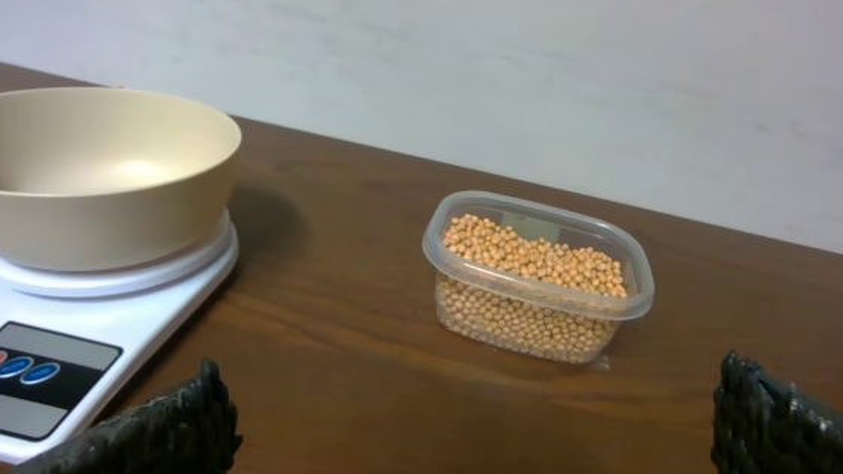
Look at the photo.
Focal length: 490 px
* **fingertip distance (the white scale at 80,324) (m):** 0.281
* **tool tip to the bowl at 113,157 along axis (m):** 0.280
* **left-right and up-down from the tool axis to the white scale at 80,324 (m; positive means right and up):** (-0.218, -0.086)
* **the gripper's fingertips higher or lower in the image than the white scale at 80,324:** lower
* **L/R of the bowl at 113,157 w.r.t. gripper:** left
